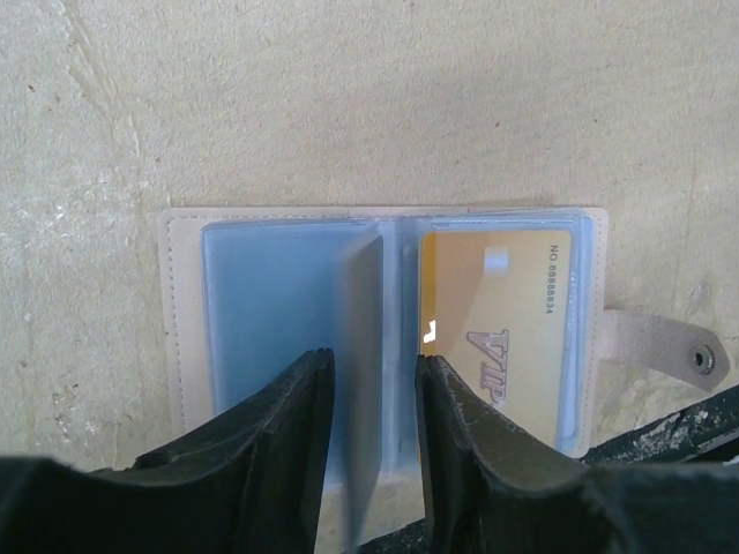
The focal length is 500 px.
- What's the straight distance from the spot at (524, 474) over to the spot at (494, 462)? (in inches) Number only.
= 0.3
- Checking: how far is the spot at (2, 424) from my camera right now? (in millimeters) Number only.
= 159
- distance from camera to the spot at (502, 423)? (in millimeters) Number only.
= 89
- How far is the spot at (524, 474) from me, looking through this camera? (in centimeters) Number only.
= 6.2
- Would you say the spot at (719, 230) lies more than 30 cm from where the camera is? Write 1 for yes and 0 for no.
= 0
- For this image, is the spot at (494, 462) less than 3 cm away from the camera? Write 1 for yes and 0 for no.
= 0
